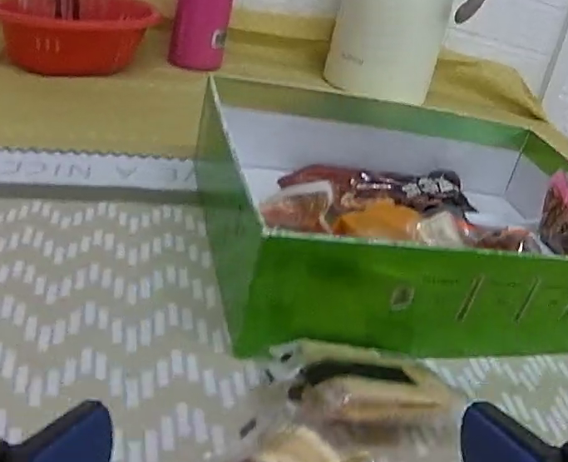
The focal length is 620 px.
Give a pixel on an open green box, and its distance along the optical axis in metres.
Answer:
(448, 301), 0.294 metres

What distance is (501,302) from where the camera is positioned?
0.303 metres

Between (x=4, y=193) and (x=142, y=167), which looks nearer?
(x=4, y=193)

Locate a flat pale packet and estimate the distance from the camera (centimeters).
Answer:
[368, 392], 23.9 centimeters

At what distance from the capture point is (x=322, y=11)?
770 mm

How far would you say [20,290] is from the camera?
29.3 cm

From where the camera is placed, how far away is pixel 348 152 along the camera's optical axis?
47.4 centimetres

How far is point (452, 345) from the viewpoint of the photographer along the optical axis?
313 millimetres

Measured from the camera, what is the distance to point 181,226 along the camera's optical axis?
1.239 feet

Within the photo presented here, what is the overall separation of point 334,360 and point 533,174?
32.0 cm

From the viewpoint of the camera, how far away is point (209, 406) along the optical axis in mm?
256

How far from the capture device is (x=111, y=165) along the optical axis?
1.406ft

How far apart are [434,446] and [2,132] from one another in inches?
14.85

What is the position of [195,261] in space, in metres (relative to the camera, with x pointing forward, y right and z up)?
(0.347, -0.050, -0.017)

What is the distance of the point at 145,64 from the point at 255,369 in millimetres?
474

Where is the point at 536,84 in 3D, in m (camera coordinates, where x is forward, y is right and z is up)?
(0.896, 0.393, 0.232)

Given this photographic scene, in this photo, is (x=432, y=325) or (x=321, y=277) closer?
(x=321, y=277)

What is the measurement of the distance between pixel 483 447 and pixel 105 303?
0.725 feet

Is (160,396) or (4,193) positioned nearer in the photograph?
(160,396)
